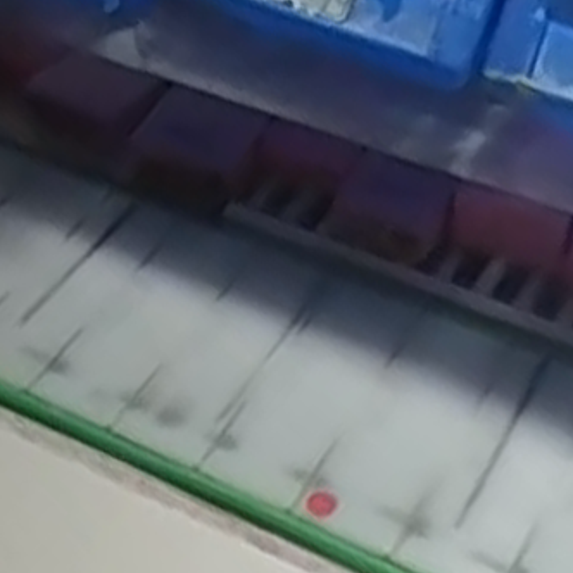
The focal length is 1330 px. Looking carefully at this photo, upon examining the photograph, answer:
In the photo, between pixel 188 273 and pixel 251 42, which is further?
pixel 188 273

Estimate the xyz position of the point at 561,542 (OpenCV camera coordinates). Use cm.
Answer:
(9.4, 8.7, 46.3)

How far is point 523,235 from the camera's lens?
1.893 ft

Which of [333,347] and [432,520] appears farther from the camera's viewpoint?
[333,347]

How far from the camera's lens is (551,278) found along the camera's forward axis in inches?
22.32

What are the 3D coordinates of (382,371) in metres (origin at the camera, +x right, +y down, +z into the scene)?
(0.037, 0.033, 0.517)

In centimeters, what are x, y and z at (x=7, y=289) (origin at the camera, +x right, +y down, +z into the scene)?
(-11.4, 0.1, 54.7)

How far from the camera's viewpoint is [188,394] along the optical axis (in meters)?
0.505

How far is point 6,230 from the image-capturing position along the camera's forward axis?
57.6 centimetres

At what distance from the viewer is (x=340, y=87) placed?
47.4 centimetres

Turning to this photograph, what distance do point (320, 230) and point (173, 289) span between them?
77 mm

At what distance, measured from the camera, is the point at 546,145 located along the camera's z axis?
46.0 cm

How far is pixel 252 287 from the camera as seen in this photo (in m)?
0.553

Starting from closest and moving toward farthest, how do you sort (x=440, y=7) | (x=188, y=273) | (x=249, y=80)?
(x=440, y=7)
(x=249, y=80)
(x=188, y=273)

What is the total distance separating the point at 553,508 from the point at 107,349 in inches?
7.01

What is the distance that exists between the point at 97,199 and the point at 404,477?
200 millimetres

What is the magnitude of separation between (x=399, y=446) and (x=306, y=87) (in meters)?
0.135

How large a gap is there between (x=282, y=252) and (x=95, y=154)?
0.108 metres

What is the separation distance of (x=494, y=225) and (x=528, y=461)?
5.14 inches

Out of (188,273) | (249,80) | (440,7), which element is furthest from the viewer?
(188,273)

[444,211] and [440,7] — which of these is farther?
[444,211]

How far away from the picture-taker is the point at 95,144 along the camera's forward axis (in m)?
0.624

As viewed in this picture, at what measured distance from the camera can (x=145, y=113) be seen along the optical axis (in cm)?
61.2
